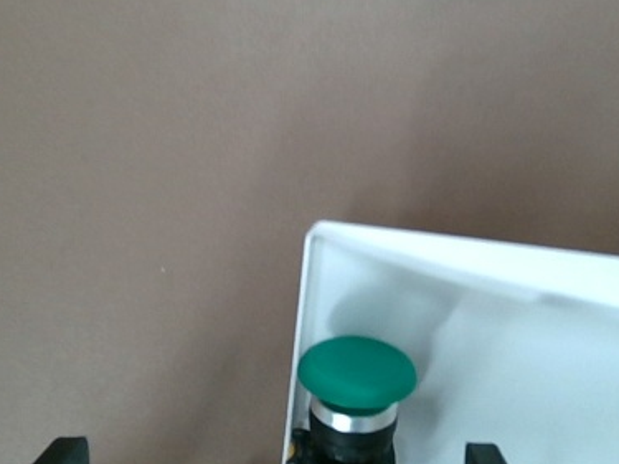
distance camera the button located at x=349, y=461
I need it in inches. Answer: 8.2 inches
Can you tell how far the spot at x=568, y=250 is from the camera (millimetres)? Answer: 291 millimetres
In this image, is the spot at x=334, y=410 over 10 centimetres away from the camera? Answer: yep
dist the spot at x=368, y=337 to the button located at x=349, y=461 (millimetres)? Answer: 41 millimetres
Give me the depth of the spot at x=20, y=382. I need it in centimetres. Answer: 33.0 centimetres
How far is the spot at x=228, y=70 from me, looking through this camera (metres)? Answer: 0.282 metres
